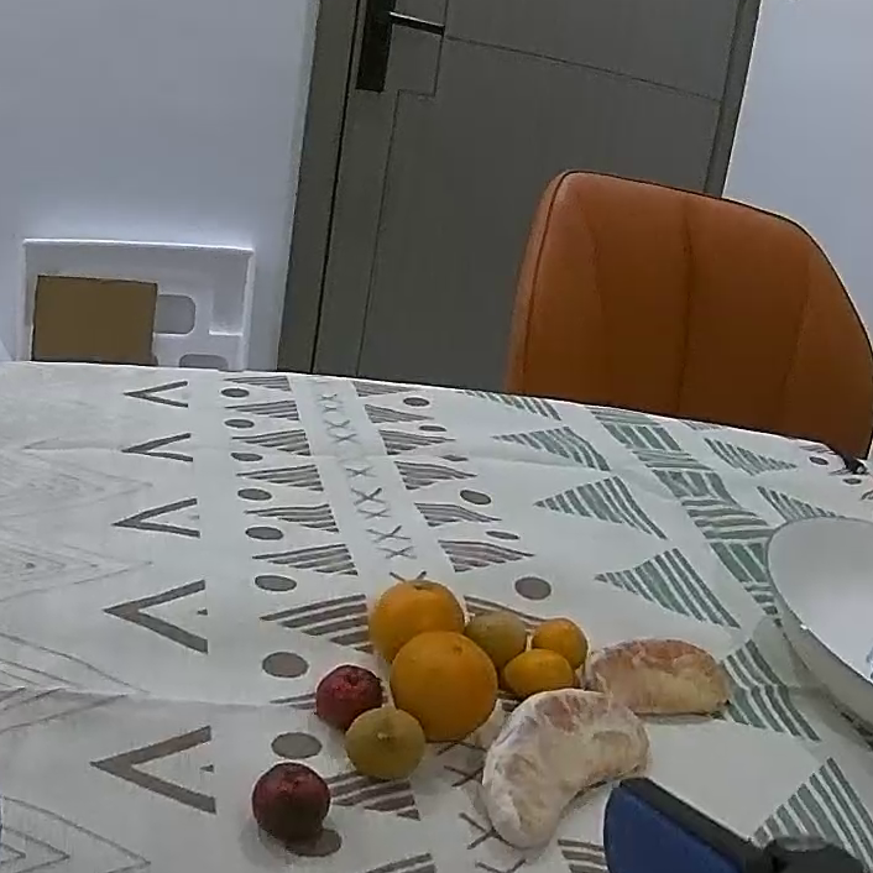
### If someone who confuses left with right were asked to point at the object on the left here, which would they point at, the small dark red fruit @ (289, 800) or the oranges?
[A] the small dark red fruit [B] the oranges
[B] the oranges

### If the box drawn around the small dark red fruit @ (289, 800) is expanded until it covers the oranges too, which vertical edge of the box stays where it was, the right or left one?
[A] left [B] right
[A] left

